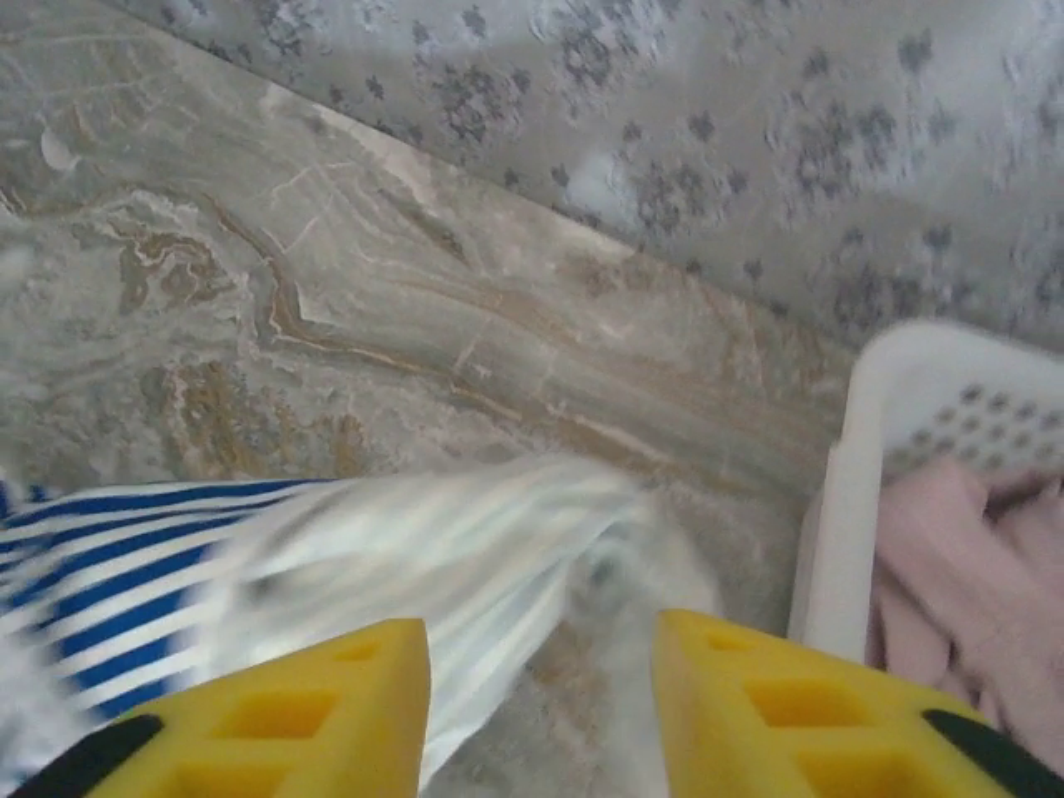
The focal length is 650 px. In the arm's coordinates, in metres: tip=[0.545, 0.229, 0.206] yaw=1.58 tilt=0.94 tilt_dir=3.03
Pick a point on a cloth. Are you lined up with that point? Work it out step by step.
Cloth: at (966, 622)
Spot straight below the gripper: (467, 707)
Error right in the image ≈ 0.179 m
Error up in the image ≈ 0.024 m
Image right, in the arm's axes = (cos(yaw), sin(yaw)) = (cos(1.58), sin(1.58)) = (-0.009, 1.000)
Image up, in the arm's axes = (-sin(yaw), cos(yaw)) = (-1.000, -0.009)
Move = error right * image right + error up * image up = 0.179 * (-0.009, 1.000) + 0.024 * (-1.000, -0.009) = (-0.026, 0.179) m
Goal = tip + move = (0.545, 0.229) + (-0.026, 0.179) = (0.519, 0.408) m
Distance to move = sqrt((-0.026)^2 + 0.179^2) = 0.181 m
Lined up (within 0.02 m)? 0.181 >= 0.02, so no
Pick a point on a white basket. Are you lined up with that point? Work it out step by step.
White basket: at (936, 389)
Spot straight below the gripper: (467, 707)
Error right in the image ≈ 0.160 m
Error up in the image ≈ 0.099 m
Image right, in the arm's axes = (cos(yaw), sin(yaw)) = (cos(1.58), sin(1.58)) = (-0.009, 1.000)
Image up, in the arm's axes = (-sin(yaw), cos(yaw)) = (-1.000, -0.009)
Move = error right * image right + error up * image up = 0.160 * (-0.009, 1.000) + 0.099 * (-1.000, -0.009) = (-0.100, 0.159) m
Goal = tip + move = (0.545, 0.229) + (-0.100, 0.159) = (0.445, 0.388) m
Distance to move = sqrt((-0.100)^2 + 0.159^2) = 0.188 m
Lined up (within 0.02 m)? 0.188 >= 0.02, so no
